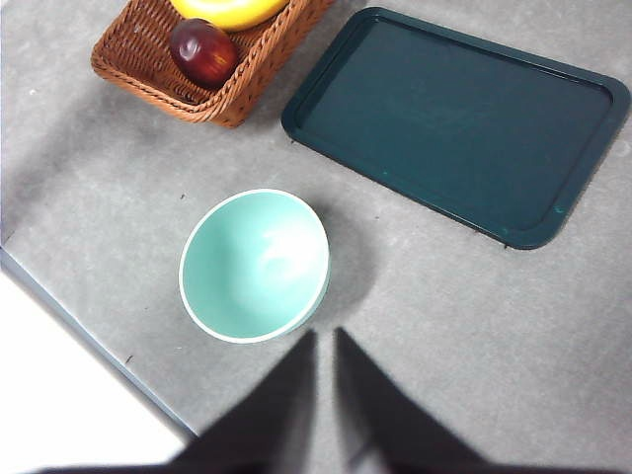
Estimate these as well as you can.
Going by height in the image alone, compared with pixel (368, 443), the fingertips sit higher.
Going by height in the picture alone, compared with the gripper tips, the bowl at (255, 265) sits higher.
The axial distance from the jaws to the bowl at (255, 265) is 9.7 in.
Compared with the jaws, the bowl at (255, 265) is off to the left.
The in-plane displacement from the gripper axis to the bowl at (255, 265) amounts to 2.4 in left and 3.6 in down.
